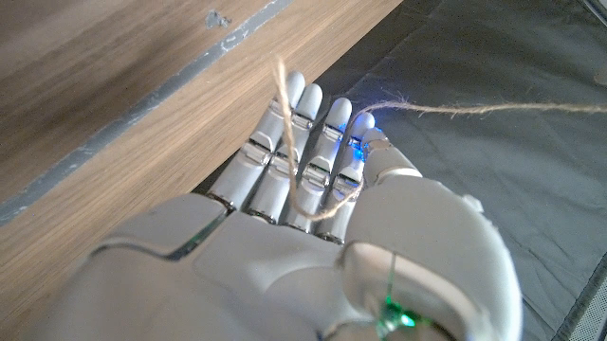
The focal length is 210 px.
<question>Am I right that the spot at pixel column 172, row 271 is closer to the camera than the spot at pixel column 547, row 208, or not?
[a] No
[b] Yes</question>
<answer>b</answer>
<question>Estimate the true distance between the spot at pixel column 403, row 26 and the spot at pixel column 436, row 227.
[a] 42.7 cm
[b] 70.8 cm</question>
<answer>b</answer>
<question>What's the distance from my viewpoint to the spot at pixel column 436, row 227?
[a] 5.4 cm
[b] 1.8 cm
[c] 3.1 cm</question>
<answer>a</answer>
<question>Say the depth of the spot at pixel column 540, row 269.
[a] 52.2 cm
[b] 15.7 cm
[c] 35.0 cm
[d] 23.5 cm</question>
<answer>a</answer>
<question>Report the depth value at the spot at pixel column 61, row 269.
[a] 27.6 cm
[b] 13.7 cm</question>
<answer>a</answer>
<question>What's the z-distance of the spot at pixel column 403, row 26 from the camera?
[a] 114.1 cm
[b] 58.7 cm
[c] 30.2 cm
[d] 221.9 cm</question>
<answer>b</answer>
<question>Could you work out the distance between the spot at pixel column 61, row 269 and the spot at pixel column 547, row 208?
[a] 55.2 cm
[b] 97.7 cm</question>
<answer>b</answer>
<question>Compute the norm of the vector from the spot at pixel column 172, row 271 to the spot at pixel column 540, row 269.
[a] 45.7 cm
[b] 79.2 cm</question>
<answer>b</answer>
